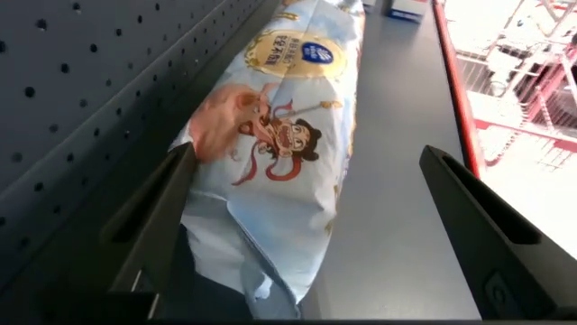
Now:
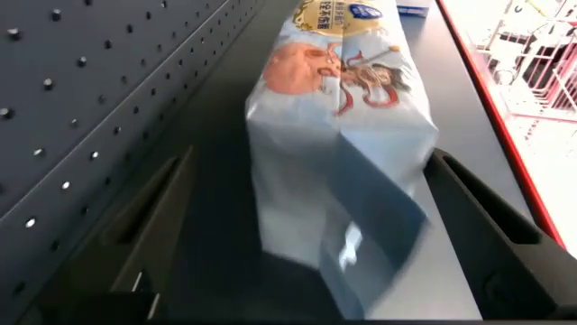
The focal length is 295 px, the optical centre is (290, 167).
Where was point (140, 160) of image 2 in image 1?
[124, 155]
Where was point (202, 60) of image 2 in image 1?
[192, 60]
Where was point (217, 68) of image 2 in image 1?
[208, 66]
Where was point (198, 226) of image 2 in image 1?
hidden
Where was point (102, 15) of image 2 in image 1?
[92, 23]
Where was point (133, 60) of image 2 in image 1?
[122, 62]
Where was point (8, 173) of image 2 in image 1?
out of view
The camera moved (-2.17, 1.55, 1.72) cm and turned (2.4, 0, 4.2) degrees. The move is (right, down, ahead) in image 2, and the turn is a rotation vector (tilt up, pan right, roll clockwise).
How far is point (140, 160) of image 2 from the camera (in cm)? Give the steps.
In image 1: (124, 155)
Lens distortion: small
Corrected for the turn = (124, 155) rotated by (-2.4, 0, -4.2) degrees = (124, 180)
Disparity in y = 180 - 160 = 20 px
Pixels from centre = 180 - 167 = 13 px
Depth = (focal length · move down - pixels from centre · move ahead) / disparity = (295 · 1.55 - 13 · 1.72) / 20 = (457.25 - 22.36) / 20 = 434.89 / 20 = 21.7 cm
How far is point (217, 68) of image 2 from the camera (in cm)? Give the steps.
In image 1: (208, 66)
Lens distortion: small
Corrected for the turn = (208, 66) rotated by (-2.4, 0, -4.2) degrees = (202, 86)
Disparity in y = 86 - 68 = 18 px
Pixels from centre = 86 - 167 = -81 px
Depth = (focal length · move down - pixels from centre · move ahead) / disparity = (295 · 1.55 - (-81) · 1.72) / 18 = (457.25 - (-139.32)) / 18 = 596.57 / 18 = 33.1 cm
